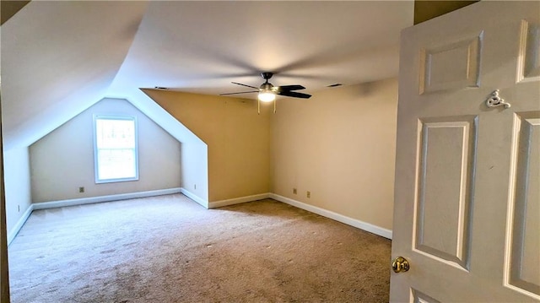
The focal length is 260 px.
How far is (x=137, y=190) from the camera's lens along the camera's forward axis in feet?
19.7

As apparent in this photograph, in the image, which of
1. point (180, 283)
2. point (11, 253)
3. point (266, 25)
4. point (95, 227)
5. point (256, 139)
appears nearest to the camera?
point (266, 25)

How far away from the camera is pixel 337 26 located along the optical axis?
1886 mm

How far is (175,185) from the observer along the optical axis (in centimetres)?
646

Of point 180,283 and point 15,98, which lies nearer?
point 15,98

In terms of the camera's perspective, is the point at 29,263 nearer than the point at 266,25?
No

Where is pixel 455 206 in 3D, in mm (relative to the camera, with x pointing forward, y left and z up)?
(938, -671, -199)

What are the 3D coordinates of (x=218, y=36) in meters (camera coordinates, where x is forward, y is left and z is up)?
(2.08, 0.41, 0.92)

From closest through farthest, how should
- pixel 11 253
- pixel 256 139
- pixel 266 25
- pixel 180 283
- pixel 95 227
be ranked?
1. pixel 266 25
2. pixel 180 283
3. pixel 11 253
4. pixel 95 227
5. pixel 256 139

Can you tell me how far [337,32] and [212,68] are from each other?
157 centimetres

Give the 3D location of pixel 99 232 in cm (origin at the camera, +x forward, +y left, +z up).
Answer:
(390, 256, -122)

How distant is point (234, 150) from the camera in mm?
5438

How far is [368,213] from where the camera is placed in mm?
3947

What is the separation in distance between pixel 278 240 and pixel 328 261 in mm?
801

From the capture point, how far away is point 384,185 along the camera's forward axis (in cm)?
372

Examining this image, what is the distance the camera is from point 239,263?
298 centimetres

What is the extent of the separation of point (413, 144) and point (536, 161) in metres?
0.36

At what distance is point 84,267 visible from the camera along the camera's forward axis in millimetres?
2893

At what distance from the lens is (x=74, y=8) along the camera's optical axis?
1.33 meters

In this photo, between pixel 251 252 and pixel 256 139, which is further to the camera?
pixel 256 139

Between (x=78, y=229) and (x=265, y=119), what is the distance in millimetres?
3894

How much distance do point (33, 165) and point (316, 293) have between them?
5713mm

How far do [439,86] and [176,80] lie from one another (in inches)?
134
